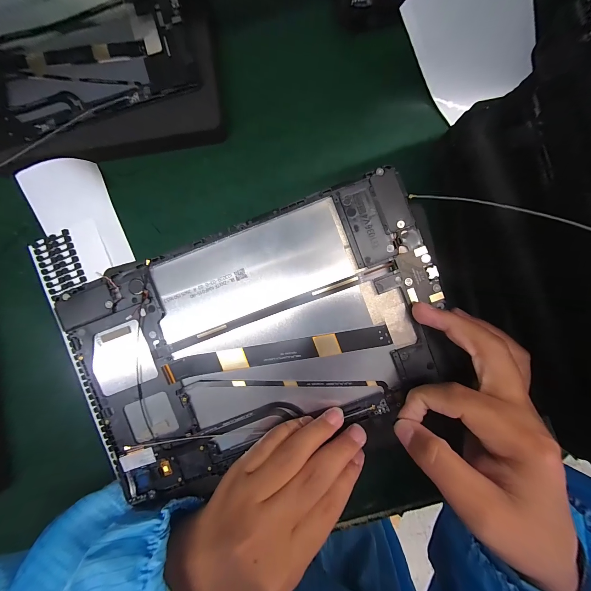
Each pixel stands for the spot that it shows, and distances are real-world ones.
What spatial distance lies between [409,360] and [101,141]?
32.7 centimetres

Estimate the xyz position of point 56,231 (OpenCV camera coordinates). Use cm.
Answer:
(-23.5, -6.3, 24.5)

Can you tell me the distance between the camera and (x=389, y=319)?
0.536 ft

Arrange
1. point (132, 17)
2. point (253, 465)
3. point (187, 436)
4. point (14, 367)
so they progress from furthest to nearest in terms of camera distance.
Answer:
point (14, 367), point (132, 17), point (187, 436), point (253, 465)

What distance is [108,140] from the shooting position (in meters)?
0.234

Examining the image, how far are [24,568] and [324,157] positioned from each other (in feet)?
1.230

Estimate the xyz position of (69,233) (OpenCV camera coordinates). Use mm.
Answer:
(-222, -61, 244)

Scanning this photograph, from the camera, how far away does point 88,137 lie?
0.772 ft

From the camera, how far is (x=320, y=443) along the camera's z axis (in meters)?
0.142

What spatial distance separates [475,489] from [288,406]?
10.2 centimetres

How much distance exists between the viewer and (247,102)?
24.3 cm

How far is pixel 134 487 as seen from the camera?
167 millimetres

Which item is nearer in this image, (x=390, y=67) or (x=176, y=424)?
(x=176, y=424)

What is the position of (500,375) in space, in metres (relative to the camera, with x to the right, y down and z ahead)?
(0.107, 0.042, 0.130)

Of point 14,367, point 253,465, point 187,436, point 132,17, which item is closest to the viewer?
point 253,465

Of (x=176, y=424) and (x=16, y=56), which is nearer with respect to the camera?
(x=176, y=424)

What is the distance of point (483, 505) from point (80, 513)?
24.9 centimetres

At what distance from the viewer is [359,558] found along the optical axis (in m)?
0.242

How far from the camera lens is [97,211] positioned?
242mm

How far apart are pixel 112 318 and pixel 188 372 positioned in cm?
6.2

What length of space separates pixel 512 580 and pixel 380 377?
119mm

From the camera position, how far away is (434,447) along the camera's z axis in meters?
0.124
